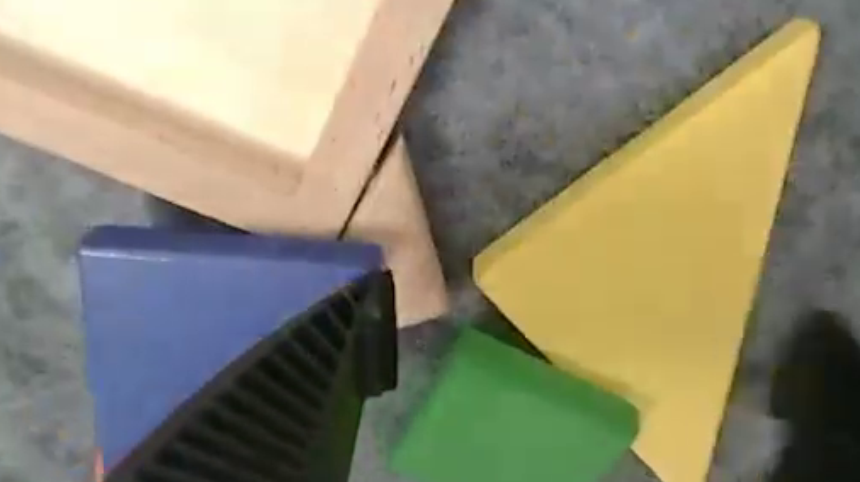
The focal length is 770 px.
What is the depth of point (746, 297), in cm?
13.6
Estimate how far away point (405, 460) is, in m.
0.14
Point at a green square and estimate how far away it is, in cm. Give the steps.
Position in the image: (512, 435)
Endpoints: (426, 396), (600, 478)
Size in the image = √((600 − 426)² + (478 − 396)²) = 192 px
Actual size ≈ 3.7 cm
Depth = focal length × actual size ÷ size in the image = 770 × 3.7 ÷ 192 = 14.8 cm
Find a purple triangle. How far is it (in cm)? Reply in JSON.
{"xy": [198, 314], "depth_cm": 12.4}
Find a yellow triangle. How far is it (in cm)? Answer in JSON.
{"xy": [665, 252], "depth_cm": 13.2}
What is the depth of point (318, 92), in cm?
12.4
